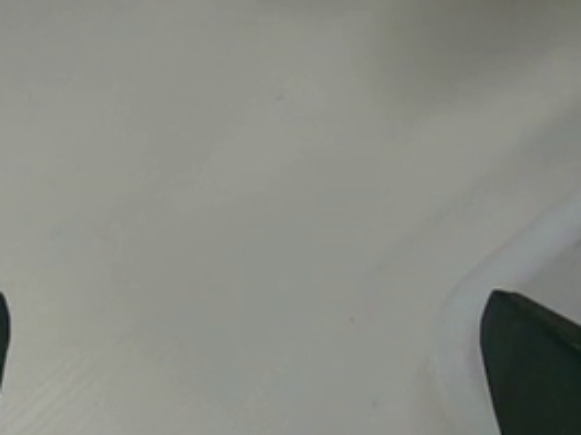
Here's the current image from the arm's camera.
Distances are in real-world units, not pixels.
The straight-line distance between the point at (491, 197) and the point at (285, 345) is 5.1 inches.
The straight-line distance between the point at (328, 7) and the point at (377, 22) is 1.2 inches.
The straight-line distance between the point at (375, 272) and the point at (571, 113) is 5.4 inches.
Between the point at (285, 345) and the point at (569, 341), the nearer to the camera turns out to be the point at (569, 341).
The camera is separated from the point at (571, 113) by 17.6 inches.
